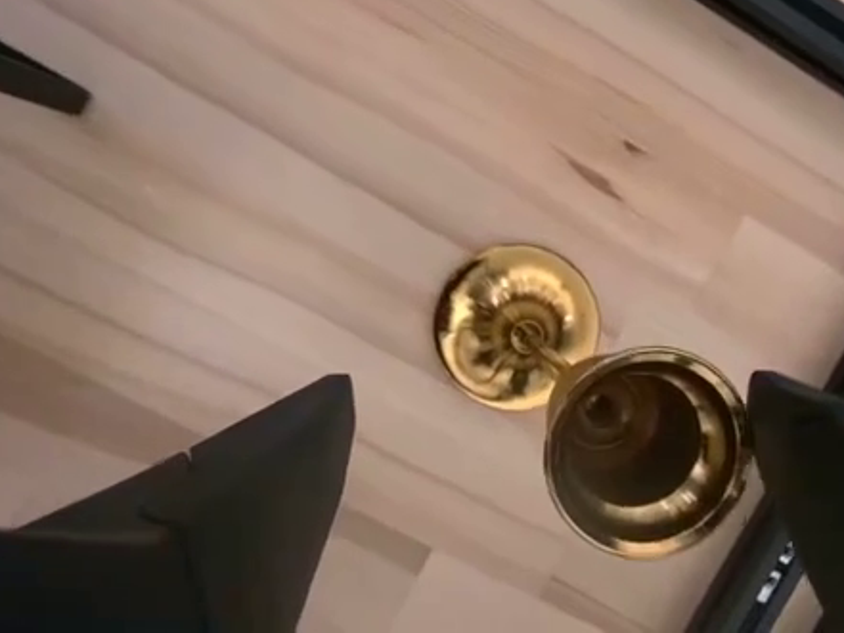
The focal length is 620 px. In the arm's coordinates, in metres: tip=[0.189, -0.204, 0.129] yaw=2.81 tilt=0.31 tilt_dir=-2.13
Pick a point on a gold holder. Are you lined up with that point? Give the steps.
Gold holder: at (647, 444)
Going straight down, the gripper lands at: (556, 397)
Error right in the image ≈ 0.015 m
Error up in the image ≈ -0.007 m
Image right, in the arm's axes = (cos(yaw), sin(yaw)) = (cos(2.81), sin(2.81)) = (-0.946, 0.326)
Image up, in the arm's axes = (-sin(yaw), cos(yaw)) = (-0.326, -0.946)
Move = error right × image right + error up × image up = 0.015 × (-0.946, 0.326) + (-0.007) × (-0.326, -0.946) = (-0.012, 0.012) m
Goal = tip + move = (0.189, -0.204) + (-0.012, 0.012) = (0.177, -0.192) m
Distance to move = √((-0.012)² + 0.012²) = 0.017 m
Lined up (within 0.02 m)? 0.017 < 0.02, so yes
